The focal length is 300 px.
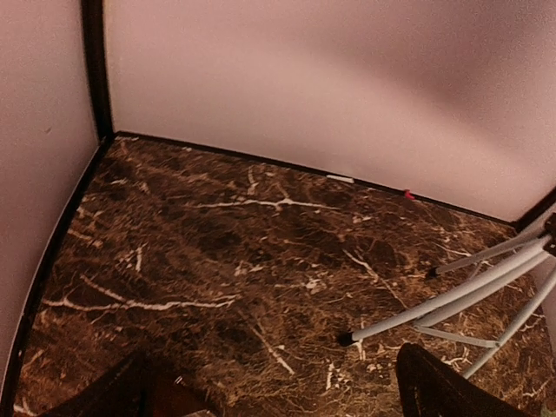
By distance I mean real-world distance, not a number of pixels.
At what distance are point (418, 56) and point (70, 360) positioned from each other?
27.09 inches

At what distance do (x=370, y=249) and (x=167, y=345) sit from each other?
0.38 metres

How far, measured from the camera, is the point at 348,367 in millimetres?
381

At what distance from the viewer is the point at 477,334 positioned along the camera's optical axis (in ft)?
1.51

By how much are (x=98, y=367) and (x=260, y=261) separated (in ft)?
0.92

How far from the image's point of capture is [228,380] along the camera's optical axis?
33.7 cm

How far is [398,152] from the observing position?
0.58 meters

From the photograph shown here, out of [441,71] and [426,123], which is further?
[426,123]

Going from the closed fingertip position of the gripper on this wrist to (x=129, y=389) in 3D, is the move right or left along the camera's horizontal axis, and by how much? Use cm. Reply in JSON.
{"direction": "left", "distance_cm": 4.7}

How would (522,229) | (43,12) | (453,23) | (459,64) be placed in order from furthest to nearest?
(522,229)
(459,64)
(453,23)
(43,12)

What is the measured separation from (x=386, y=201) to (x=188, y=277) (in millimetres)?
430

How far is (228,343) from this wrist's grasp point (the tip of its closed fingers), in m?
0.31

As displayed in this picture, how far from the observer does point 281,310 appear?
41.4 cm

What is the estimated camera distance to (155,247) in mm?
423

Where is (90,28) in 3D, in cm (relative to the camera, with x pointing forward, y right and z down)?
(36.3, -29.5, -29.7)

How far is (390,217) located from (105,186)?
1.802 feet

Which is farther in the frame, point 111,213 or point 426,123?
point 426,123

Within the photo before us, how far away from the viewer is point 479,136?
520mm

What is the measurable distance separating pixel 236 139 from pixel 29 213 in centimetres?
40.2

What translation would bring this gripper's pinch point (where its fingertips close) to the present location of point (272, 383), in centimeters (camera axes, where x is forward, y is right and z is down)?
(25.5, 0.0, 17.4)

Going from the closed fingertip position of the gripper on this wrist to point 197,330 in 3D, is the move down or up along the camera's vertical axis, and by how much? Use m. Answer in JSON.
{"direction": "down", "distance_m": 0.106}

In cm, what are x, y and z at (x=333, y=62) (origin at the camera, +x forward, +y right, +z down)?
(44.0, 10.2, -24.1)

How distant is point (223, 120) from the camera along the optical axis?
545mm

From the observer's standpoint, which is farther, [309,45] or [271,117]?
[271,117]

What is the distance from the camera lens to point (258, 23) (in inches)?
15.58

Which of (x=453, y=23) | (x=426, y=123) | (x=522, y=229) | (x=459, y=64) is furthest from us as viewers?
(x=522, y=229)

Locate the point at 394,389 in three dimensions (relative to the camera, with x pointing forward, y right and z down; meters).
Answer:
(0.371, 0.189, 0.274)
